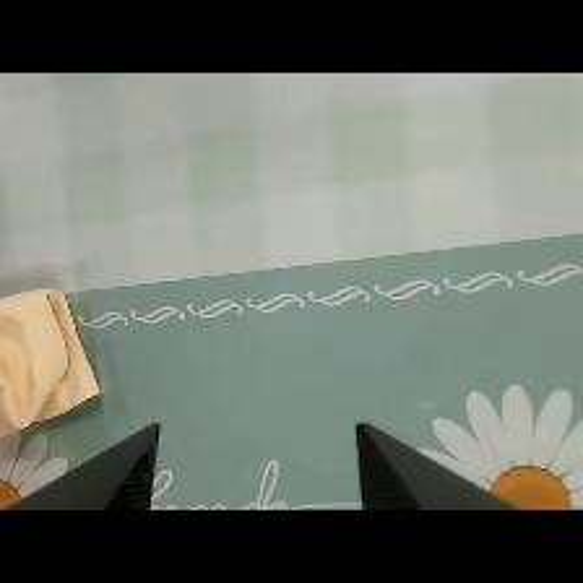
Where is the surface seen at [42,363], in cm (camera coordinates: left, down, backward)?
(12.1, 2.3, -34.5)

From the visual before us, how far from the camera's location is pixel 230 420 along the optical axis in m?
0.343

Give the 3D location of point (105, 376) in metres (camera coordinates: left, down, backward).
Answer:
(0.090, 0.032, -0.362)

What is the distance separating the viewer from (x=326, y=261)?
32.4cm

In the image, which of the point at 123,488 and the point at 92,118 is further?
the point at 92,118

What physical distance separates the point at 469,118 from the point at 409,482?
0.723ft

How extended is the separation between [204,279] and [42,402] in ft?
0.384

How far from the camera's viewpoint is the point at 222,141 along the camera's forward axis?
333 millimetres

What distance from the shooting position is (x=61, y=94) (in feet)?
1.160

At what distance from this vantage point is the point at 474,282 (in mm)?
306

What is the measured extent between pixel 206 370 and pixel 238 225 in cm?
8.5

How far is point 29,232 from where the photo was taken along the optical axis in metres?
0.367

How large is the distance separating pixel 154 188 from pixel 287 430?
15.8 cm

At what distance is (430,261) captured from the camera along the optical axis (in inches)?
12.22

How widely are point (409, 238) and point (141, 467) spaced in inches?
7.92

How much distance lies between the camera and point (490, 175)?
0.987 ft

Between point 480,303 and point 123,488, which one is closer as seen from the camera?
point 123,488

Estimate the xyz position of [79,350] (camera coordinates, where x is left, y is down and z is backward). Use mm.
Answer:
(104, 16, -356)

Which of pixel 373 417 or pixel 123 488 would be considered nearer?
pixel 123 488

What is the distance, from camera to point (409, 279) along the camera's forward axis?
313mm

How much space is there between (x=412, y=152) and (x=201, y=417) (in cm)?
18.6
